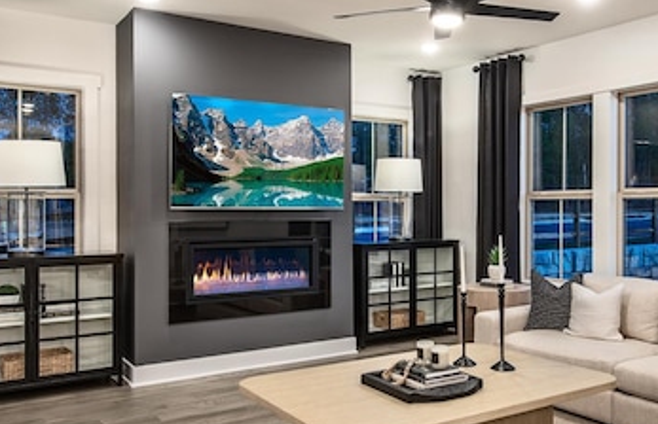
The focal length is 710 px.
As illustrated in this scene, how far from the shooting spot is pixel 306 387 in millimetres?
3134

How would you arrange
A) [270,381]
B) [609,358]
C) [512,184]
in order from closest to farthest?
[270,381] < [609,358] < [512,184]

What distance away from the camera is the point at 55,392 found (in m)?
5.10

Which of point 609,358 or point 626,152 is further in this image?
point 626,152

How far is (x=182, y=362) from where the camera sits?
17.6ft

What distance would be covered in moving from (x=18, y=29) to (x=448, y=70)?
3.73 meters

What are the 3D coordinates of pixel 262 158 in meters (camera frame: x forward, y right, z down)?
(5.66, -0.50, -0.41)

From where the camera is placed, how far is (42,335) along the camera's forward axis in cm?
505

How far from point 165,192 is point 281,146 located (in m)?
0.97

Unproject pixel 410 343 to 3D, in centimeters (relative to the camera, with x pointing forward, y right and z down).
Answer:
(648, 76, 123)

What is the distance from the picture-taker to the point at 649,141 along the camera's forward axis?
5192 mm

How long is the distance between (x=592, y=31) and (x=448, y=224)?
7.89 feet

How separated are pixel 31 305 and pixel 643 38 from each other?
15.4 ft

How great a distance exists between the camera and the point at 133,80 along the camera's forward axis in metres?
5.30

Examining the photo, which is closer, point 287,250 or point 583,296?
point 583,296

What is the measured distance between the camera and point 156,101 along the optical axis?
5337mm

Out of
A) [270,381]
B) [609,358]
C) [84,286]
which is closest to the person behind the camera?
[270,381]

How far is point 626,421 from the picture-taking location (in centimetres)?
366

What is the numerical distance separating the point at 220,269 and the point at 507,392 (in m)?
3.08

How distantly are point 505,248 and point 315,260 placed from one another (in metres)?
1.70

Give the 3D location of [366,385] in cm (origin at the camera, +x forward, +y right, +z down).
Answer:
(311, 17, 77)

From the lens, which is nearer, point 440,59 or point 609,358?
point 609,358

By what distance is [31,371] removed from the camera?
4944 mm
